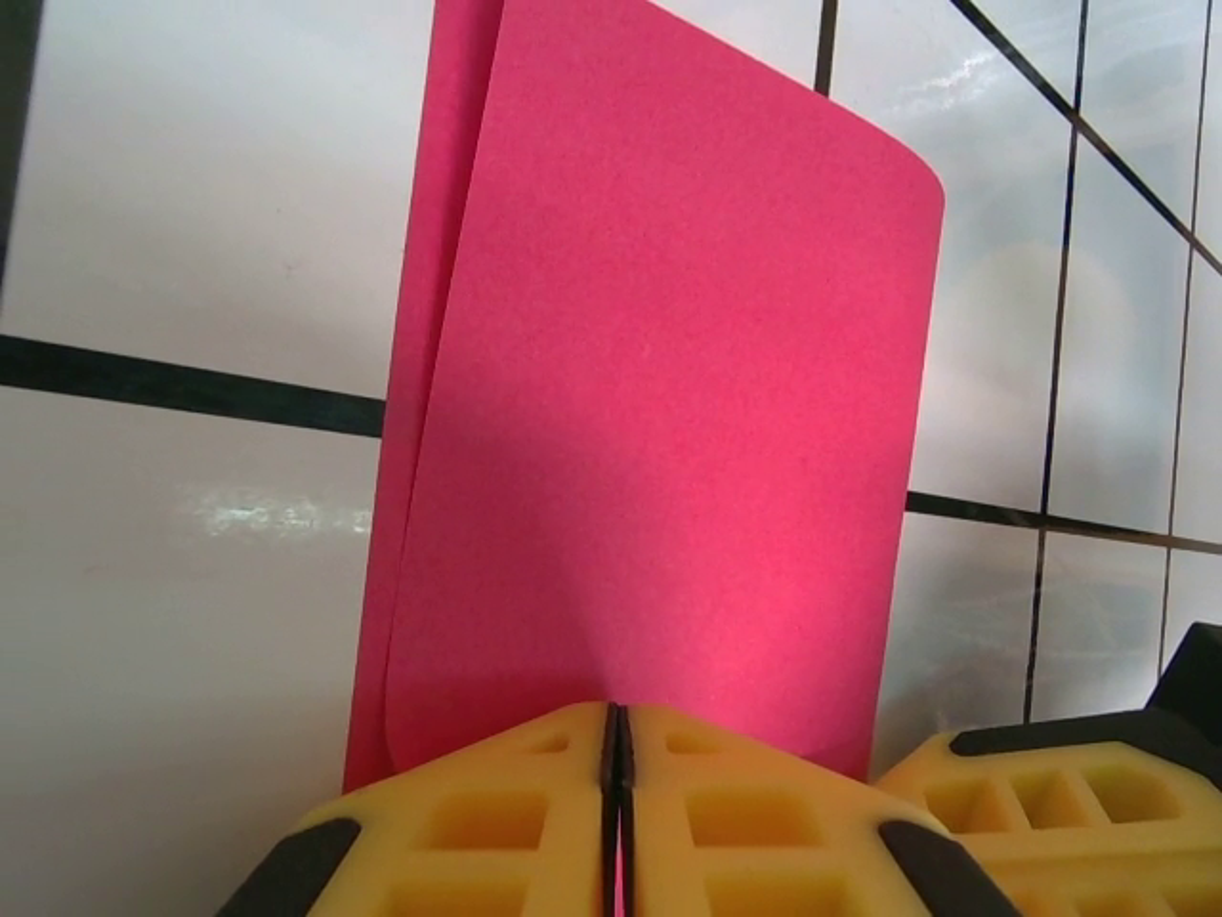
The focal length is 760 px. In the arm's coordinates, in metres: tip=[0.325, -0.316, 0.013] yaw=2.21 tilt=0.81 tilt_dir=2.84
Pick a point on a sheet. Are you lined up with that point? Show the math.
Sheet: pixel (650, 383)
Where the gripper would land if it went straight down: (594, 727)
Gap right in the picture: about 0.008 m
Gap up in the picture: about 0.045 m
Picture right, in the arm's axes = (cos(yaw), sin(yaw)) = (cos(2.21), sin(2.21)) = (-0.597, 0.803)
Picture up, in the arm's axes = (-sin(yaw), cos(yaw)) = (-0.803, -0.597)
Move = gap right * picture right + gap up * picture up = 0.008 * (-0.597, 0.803) + 0.045 * (-0.803, -0.597) = (-0.041, -0.020) m
New position = tip + move = (0.325, -0.316) + (-0.041, -0.020) = (0.284, -0.336) m
Distance to move = sqrt((-0.041)^2 + (-0.020)^2) = 0.046 m
Lined up (within 0.02 m)? 0.046 >= 0.02, so no
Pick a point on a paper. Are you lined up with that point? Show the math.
Paper: pixel (650, 440)
Where the gripper would land if it went straight down: (594, 727)
Gap right in the picture: about 0.009 m
Gap up in the picture: about 0.037 m
Picture right, in the arm's axes = (cos(yaw), sin(yaw)) = (cos(2.21), sin(2.21)) = (-0.597, 0.803)
Picture up, in the arm's axes = (-sin(yaw), cos(yaw)) = (-0.803, -0.597)
Move = gap right * picture right + gap up * picture up = 0.009 * (-0.597, 0.803) + 0.037 * (-0.803, -0.597) = (-0.035, -0.015) m
New position = tip + move = (0.325, -0.316) + (-0.035, -0.015) = (0.290, -0.331) m
Distance to move = sqrt((-0.035)^2 + (-0.015)^2) = 0.038 m
Lined up (within 0.02 m)? 0.038 >= 0.02, so no
